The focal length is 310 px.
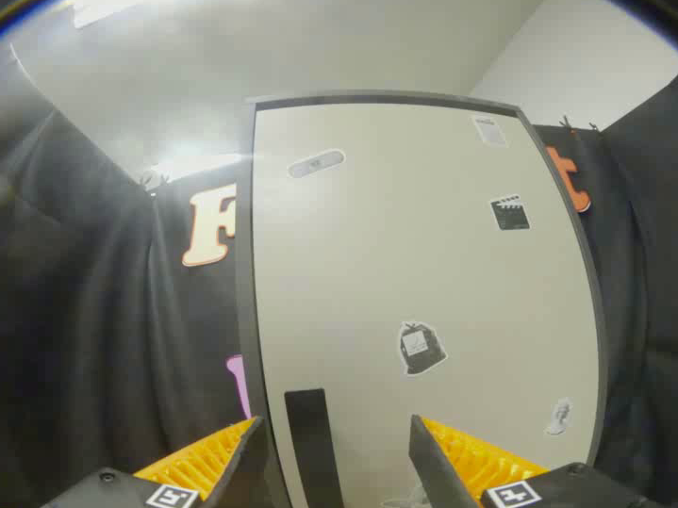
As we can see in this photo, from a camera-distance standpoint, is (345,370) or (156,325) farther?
(156,325)

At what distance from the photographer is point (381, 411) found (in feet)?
0.701

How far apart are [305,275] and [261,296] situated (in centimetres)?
4.3

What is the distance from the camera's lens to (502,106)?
1.229 feet

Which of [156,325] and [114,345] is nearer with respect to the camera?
[114,345]

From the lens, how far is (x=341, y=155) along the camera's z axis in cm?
31.6

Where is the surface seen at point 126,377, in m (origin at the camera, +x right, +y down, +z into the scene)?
(-0.695, 0.422, 0.747)

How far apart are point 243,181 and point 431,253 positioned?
20.2 cm

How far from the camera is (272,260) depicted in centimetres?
26.6

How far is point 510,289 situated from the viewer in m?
0.258

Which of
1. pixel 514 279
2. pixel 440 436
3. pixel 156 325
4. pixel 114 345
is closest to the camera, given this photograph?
pixel 440 436

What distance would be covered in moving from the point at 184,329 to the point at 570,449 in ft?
3.493

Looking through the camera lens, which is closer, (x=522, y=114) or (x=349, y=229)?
(x=349, y=229)

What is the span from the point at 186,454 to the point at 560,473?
136mm

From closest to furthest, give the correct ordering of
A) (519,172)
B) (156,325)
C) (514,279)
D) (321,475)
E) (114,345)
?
(321,475) < (514,279) < (519,172) < (114,345) < (156,325)

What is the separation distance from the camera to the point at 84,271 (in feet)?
2.326

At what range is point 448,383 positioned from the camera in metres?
0.223

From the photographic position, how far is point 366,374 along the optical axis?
0.742 feet

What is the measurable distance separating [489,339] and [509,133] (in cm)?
32.0

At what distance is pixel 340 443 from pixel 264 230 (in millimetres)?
222

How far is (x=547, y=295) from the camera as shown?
0.256 m

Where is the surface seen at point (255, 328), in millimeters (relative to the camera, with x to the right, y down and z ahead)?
(-70, 69, 241)

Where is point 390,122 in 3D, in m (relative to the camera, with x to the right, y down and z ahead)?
(0.060, -0.187, 0.342)
